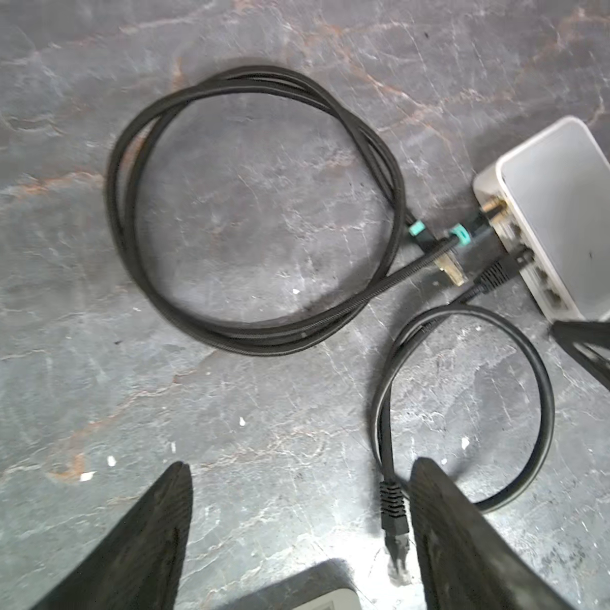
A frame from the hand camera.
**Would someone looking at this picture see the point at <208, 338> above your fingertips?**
yes

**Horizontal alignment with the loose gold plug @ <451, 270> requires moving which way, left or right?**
right

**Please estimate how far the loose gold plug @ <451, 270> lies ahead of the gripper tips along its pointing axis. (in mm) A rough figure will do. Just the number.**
126

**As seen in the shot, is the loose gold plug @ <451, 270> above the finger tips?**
yes

